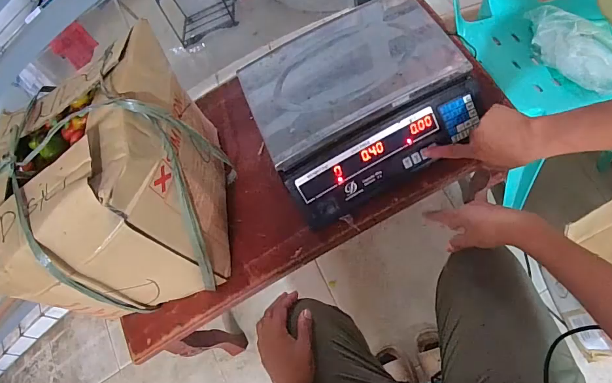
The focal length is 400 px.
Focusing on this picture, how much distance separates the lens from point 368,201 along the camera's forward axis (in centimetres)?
63.5

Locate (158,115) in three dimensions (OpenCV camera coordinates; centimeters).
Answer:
(-19.4, -9.6, 48.5)

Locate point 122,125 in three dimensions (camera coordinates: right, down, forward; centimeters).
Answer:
(-22.9, -8.1, 44.8)

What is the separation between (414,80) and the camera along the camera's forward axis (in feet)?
1.942

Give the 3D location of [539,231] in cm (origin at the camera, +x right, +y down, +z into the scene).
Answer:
(24.2, 4.0, 36.7)

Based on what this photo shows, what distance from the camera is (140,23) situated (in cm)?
53.2

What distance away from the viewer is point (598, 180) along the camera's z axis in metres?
0.933

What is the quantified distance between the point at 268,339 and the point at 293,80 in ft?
1.317

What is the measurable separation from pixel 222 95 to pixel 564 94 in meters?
0.714

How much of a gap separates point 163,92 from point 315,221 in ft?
1.017

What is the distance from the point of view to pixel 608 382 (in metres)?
0.722

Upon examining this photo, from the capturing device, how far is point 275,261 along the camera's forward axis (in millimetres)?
668

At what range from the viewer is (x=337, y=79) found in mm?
634

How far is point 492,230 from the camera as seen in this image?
1.360 ft

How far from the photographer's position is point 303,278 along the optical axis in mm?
1096
